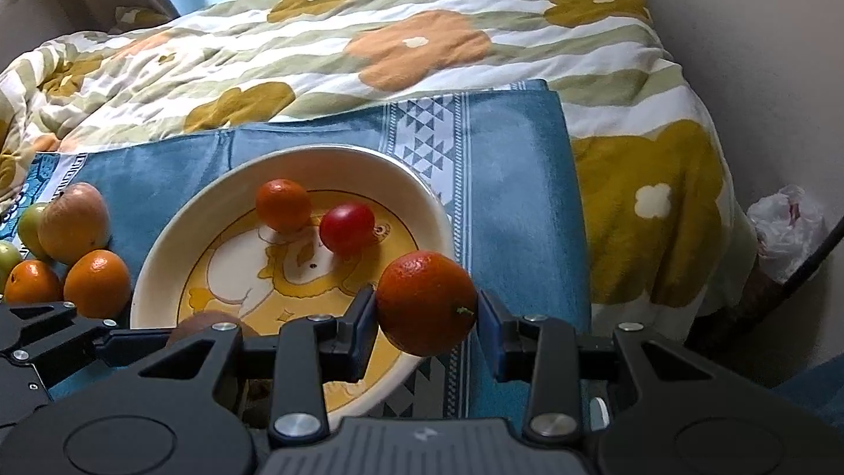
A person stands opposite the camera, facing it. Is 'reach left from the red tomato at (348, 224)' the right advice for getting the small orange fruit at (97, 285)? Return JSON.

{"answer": "no"}

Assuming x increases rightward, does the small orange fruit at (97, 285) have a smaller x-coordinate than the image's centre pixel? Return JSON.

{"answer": "yes"}

